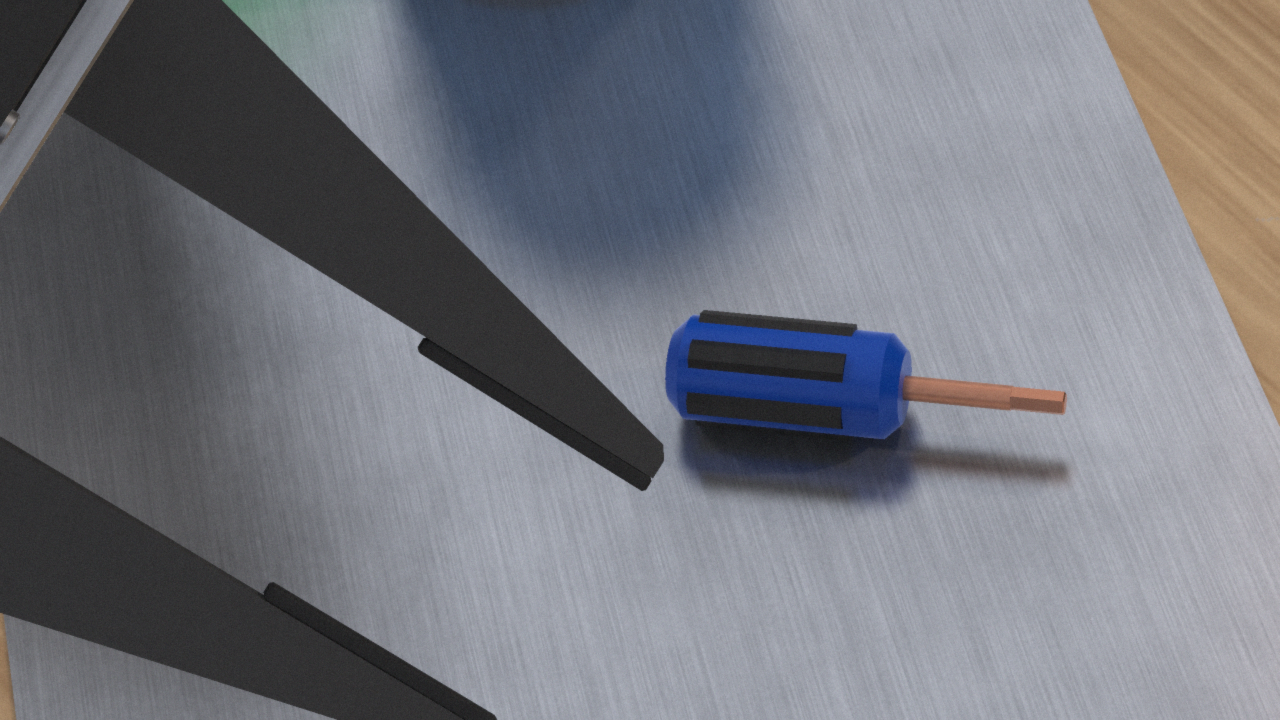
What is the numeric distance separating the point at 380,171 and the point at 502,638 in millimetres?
156

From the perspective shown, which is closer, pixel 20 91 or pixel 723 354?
pixel 20 91

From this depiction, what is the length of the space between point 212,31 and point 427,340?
0.05 m

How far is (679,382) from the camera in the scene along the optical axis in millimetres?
630

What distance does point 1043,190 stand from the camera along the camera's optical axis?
26.38 inches

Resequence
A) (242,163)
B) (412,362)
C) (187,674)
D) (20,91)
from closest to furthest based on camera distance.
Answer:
(20,91) → (242,163) → (187,674) → (412,362)

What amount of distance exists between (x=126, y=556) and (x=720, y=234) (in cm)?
21.7

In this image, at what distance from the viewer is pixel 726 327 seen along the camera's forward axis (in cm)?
63.2

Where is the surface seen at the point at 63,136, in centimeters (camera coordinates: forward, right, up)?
(71.6, -12.3, 4.8)

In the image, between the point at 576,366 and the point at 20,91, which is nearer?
the point at 20,91

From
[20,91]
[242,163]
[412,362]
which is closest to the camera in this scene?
[20,91]

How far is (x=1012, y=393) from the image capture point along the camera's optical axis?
0.62 m

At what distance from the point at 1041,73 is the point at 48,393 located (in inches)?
8.34

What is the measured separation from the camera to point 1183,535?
0.61 meters

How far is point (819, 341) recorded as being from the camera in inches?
24.66

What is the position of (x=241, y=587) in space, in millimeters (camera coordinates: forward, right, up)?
(487, -58, -33)

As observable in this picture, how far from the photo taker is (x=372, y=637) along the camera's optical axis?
623mm

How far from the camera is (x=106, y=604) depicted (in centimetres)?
48.4

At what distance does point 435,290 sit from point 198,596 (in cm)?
5.6

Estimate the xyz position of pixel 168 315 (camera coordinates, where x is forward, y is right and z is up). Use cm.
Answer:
(68.0, -9.5, 0.9)

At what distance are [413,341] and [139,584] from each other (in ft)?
0.61

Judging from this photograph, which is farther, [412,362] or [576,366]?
[412,362]

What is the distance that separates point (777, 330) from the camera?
0.63 meters
